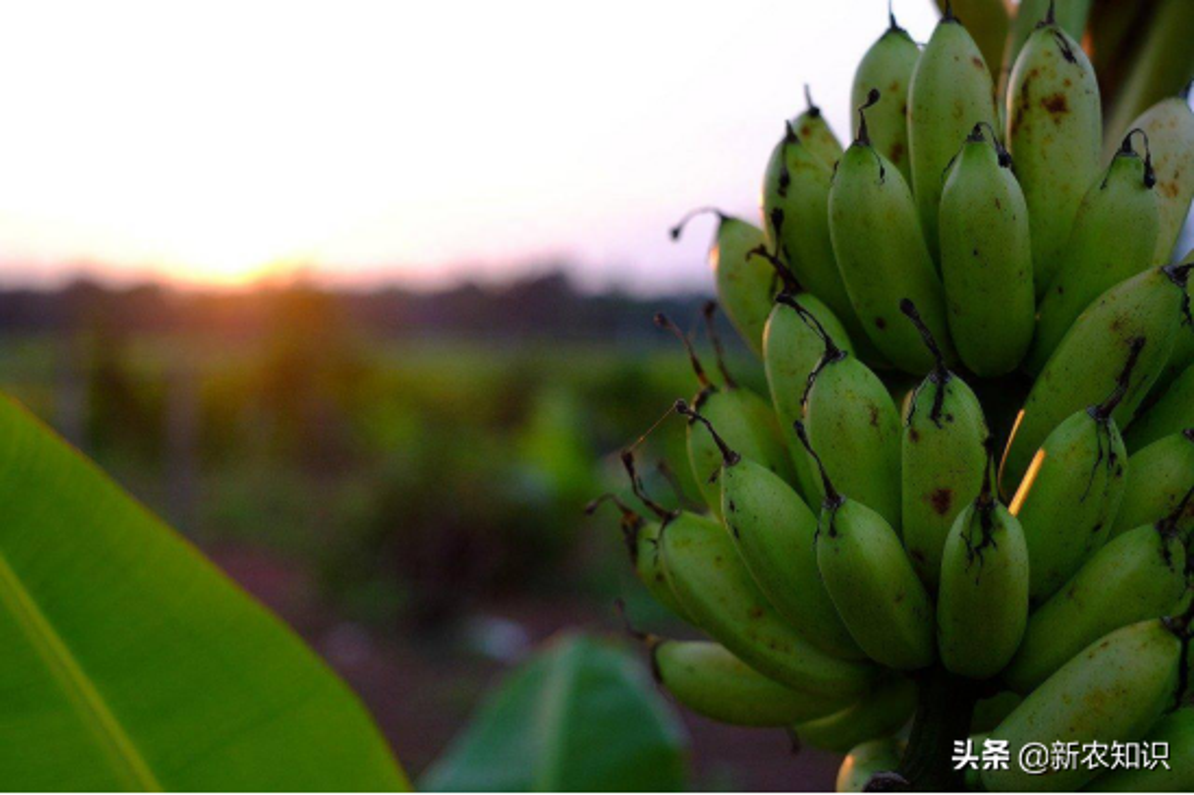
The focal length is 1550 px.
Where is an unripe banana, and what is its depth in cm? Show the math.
Pixel: (940, 462)
Edges: (914, 308), (931, 591)
Apparent size = sqrt((931 - 914)^2 + (591 - 308)^2) = 284 px
Actual size ≈ 10.5 cm
Distance = focal length * actual size / apparent size = 1550 * 10.5 / 284 = 57.3 cm
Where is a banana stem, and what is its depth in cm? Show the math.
Pixel: (935, 737)
Edges: (911, 791), (959, 678)
Apparent size = sqrt((959 - 911)^2 + (791 - 678)^2) = 123 px
Actual size ≈ 4.7 cm
Distance = focal length * actual size / apparent size = 1550 * 4.7 / 123 = 59.2 cm
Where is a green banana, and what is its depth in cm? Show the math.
Pixel: (885, 251)
Edges: (859, 109), (918, 371)
Apparent size = sqrt((918 - 859)^2 + (371 - 109)^2) = 269 px
Actual size ≈ 10.7 cm
Distance = focal length * actual size / apparent size = 1550 * 10.7 / 269 = 61.7 cm
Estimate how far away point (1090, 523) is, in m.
0.585
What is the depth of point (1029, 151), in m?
0.638
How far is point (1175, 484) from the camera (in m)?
0.586
